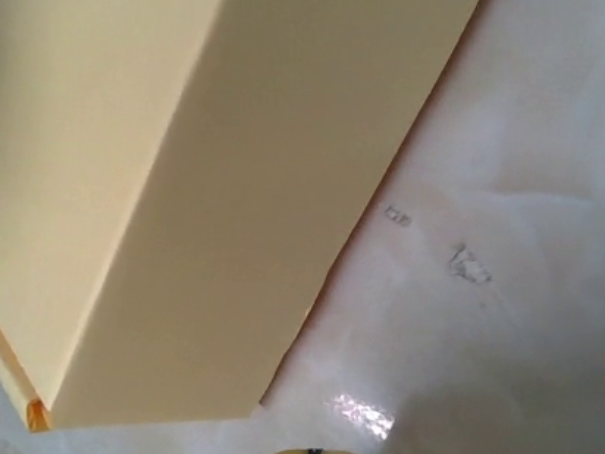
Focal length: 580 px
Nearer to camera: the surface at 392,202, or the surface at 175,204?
surface at 175,204

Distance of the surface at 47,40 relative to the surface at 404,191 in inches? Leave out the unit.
2.4

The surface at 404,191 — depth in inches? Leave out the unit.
3.9

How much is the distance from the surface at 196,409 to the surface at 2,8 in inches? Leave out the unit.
3.0

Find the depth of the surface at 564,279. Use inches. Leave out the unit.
3.3

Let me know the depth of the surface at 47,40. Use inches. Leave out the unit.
3.6

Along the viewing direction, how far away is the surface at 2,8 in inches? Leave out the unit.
4.0

